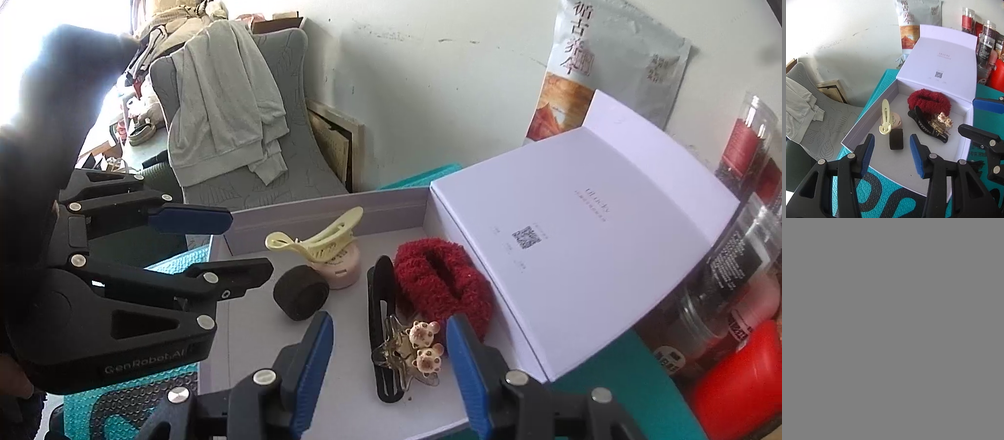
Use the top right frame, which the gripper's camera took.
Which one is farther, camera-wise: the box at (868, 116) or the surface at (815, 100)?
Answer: the surface at (815, 100)
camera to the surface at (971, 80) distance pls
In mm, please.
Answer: It's roughly 245 mm from the lens.
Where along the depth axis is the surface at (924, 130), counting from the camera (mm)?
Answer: Depth: 260 mm.
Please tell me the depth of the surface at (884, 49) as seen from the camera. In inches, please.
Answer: Somewhere near 19.8 in.
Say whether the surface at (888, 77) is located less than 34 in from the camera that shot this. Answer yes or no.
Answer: yes
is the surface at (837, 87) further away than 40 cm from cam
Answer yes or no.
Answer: yes
